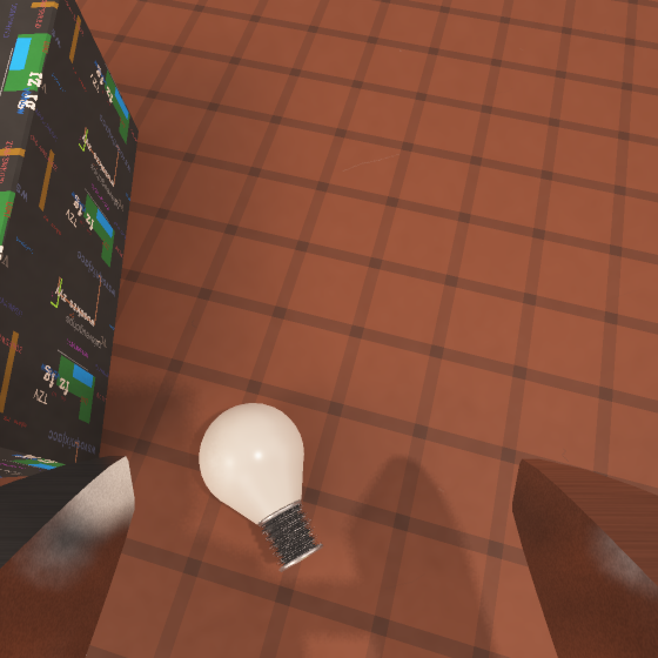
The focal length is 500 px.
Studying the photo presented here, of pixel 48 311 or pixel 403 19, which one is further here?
pixel 403 19

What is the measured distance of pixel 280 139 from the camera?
21.1 centimetres

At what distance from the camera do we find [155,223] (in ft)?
0.64

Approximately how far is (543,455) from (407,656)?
72 millimetres

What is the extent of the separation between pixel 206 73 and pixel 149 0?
0.192 feet

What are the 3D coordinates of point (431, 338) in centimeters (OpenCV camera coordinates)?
(3.6, 0.4, 17.7)

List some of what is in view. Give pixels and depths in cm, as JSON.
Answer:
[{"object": "bulb", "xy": [260, 475], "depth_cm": 13.3}]

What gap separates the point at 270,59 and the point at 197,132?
0.169 feet

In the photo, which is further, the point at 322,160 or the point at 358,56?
the point at 358,56

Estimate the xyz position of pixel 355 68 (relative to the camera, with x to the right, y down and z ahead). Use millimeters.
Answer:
(12, -117, 226)

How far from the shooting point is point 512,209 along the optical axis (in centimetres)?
19.7

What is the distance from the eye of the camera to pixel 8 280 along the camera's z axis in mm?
120

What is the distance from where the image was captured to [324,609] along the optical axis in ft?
0.48

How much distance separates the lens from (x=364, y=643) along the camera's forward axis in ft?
0.47

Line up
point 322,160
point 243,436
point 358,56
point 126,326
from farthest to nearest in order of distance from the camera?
point 358,56
point 322,160
point 126,326
point 243,436

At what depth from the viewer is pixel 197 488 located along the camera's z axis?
0.519 ft

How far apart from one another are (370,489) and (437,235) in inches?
3.83

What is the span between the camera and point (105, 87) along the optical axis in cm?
18.1
